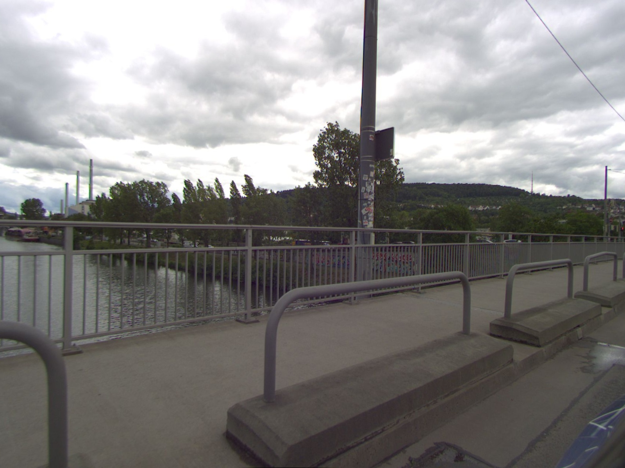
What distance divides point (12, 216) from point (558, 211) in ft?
180

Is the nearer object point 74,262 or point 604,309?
point 74,262

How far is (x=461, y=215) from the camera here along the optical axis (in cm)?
5357

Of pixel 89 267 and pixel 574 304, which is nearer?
pixel 89 267

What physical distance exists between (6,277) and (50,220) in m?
0.63

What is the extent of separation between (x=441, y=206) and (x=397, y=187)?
575 inches

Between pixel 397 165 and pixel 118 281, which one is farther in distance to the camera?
pixel 397 165

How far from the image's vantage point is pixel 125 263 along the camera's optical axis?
169 inches

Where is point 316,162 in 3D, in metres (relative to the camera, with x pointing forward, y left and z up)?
(69.69, -0.81, 12.40)

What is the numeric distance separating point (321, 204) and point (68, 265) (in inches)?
2672

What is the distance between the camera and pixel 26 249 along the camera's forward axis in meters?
3.61

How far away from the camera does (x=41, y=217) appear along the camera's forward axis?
12.0 ft

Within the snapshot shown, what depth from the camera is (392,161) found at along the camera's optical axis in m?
65.2

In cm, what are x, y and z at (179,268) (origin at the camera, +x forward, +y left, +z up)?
(473, 165, -41)

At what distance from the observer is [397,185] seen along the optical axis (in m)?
69.3

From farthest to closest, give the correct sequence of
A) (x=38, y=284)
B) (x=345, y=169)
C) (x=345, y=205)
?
(x=345, y=169) > (x=345, y=205) > (x=38, y=284)

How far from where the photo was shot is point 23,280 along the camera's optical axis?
141 inches

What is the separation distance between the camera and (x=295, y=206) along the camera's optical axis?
72.7 m

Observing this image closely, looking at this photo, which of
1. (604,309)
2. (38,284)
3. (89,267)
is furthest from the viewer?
(604,309)

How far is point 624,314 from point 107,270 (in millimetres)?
8797

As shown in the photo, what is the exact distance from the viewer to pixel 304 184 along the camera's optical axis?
240 feet

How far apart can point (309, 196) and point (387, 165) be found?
53.2ft

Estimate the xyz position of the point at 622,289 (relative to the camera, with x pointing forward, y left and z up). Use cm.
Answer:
(853, -648, -112)
